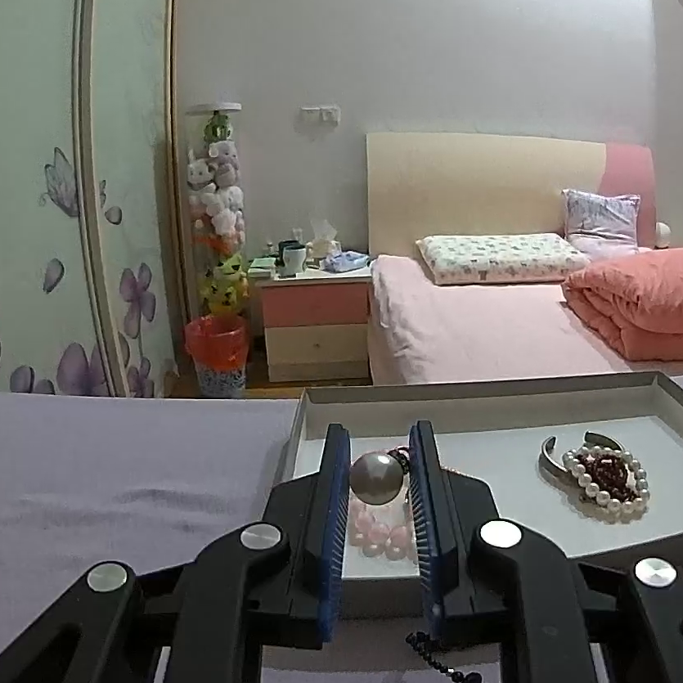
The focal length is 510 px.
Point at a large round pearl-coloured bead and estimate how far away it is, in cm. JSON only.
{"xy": [376, 477], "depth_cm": 11.9}
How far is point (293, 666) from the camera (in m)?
0.191
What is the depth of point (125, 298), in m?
1.595
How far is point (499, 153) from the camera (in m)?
2.159
